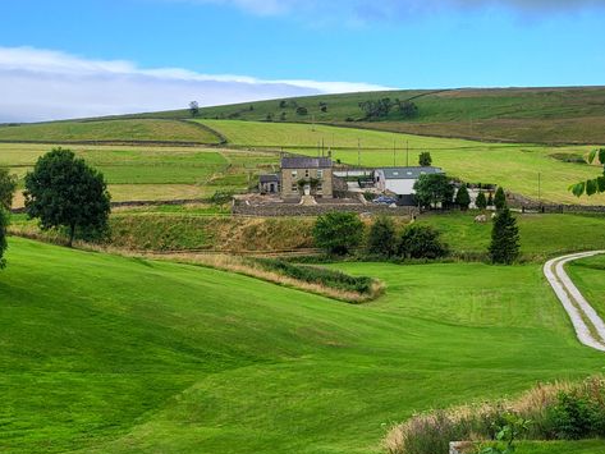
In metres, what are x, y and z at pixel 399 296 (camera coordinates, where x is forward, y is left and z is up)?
(59.19, -8.07, -5.88)

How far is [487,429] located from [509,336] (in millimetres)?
29625

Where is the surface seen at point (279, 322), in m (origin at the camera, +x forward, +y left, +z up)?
(34.81, 1.23, -4.91)

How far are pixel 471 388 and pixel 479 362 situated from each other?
24.8 feet

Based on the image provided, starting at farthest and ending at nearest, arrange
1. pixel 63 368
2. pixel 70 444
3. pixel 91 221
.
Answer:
pixel 91 221, pixel 63 368, pixel 70 444

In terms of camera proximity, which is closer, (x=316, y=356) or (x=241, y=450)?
(x=241, y=450)

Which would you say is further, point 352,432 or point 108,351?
point 108,351

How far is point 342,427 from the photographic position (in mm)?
20188

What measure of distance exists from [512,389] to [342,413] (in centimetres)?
649

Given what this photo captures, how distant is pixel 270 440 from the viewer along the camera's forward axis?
61.4ft

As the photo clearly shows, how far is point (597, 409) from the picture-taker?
1492 cm

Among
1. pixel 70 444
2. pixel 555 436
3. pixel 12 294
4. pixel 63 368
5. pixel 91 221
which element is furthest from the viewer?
pixel 91 221

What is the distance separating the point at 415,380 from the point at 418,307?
1121 inches

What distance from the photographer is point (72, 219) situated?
64.4m

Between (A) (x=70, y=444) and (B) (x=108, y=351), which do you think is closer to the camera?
(A) (x=70, y=444)

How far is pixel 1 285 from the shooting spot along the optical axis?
1226 inches

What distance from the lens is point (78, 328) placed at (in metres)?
28.0

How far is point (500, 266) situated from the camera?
8037 cm

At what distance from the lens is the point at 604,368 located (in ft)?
98.6

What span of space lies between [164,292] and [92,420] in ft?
55.9

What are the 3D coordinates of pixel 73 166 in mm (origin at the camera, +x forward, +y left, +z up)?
(65189, 22685, 5962)

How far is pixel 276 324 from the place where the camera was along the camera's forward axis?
1358 inches

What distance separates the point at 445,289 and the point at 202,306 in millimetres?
32968
